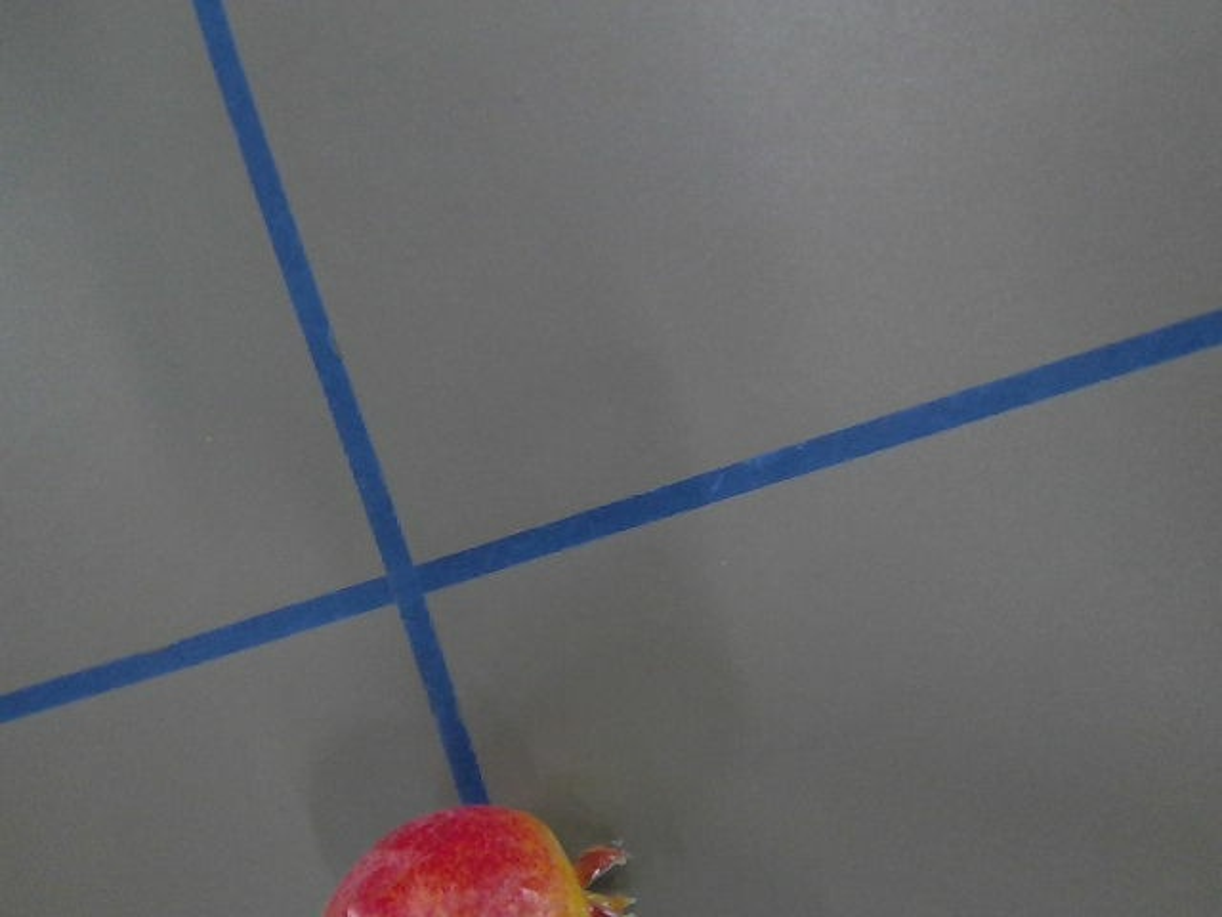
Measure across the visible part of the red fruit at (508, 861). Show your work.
Physical size ≈ 8.2 cm
Edge pixels: (359, 861), (625, 861)
Apparent size = 625 − 359 = 266 px
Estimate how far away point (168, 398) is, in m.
0.30
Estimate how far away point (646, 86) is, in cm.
27.8
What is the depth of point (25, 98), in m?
0.31
